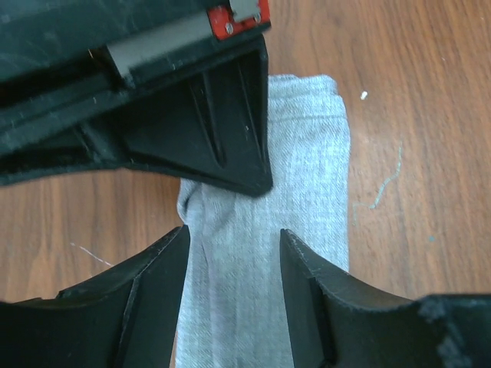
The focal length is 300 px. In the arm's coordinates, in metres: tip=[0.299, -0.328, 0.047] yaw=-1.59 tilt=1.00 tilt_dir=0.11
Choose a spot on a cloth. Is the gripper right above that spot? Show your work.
Cloth: pixel (232, 326)
Where the gripper would land: (240, 235)
Error right in the picture: about -0.004 m
Error up in the picture: about -0.048 m
Picture right, in the arm's axes = (cos(yaw), sin(yaw)) = (cos(-1.59), sin(-1.59)) = (-0.019, -1.000)
Picture up, in the arm's axes = (-sin(yaw), cos(yaw)) = (1.000, -0.019)
Move = error right * picture right + error up * picture up = -0.004 * (-0.019, -1.000) + (-0.048) * (1.000, -0.019) = (-0.048, 0.005) m
Goal = tip + move = (0.299, -0.328) + (-0.048, 0.005) = (0.251, -0.323) m
Length of the move = sqrt((-0.048)^2 + 0.005^2) = 0.048 m
Lined up (within 0.02 m)? 0.048 >= 0.02, so no
